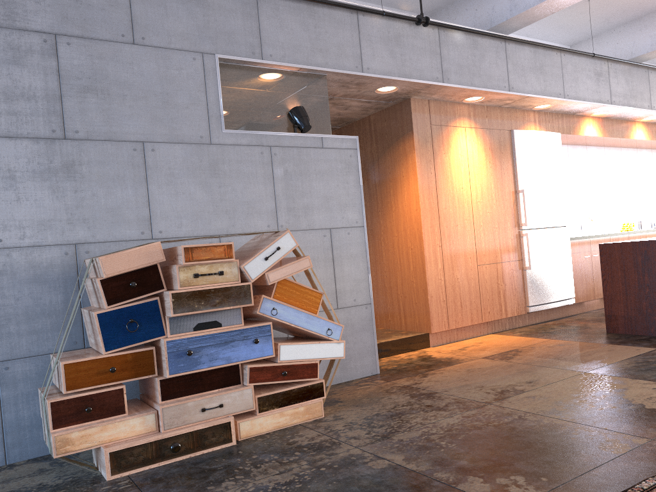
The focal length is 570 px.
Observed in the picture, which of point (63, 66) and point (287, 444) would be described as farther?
point (63, 66)

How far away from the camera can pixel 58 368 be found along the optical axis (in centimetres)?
318

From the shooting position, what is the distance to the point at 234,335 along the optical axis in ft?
11.7

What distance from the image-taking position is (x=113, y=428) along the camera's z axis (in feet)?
10.4

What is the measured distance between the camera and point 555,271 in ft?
23.9

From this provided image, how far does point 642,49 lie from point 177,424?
7779mm

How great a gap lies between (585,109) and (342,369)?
5.03 metres

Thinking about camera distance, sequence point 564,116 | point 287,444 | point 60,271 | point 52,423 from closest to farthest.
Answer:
1. point 52,423
2. point 287,444
3. point 60,271
4. point 564,116

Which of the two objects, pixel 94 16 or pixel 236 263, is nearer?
pixel 236 263

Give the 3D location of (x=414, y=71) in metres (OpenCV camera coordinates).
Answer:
(0.60, -1.82, 5.51)

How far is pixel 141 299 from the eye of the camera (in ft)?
11.2

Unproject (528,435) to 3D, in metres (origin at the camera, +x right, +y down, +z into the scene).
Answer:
(0.98, 0.99, 3.15)

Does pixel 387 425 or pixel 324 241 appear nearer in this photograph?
pixel 387 425

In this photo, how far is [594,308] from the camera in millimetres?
7928

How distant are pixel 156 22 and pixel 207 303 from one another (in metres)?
2.18

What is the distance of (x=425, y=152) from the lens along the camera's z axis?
6.20 metres

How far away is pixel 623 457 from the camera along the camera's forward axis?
8.97ft

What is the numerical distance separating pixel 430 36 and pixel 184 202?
308 centimetres

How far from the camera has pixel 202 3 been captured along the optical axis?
4.33m

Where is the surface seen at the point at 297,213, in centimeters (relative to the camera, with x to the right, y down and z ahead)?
(-45, -38, 471)

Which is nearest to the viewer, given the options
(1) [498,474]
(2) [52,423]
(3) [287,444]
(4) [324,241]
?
(1) [498,474]

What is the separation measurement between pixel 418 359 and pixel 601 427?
98.9 inches

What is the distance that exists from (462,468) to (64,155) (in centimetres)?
313
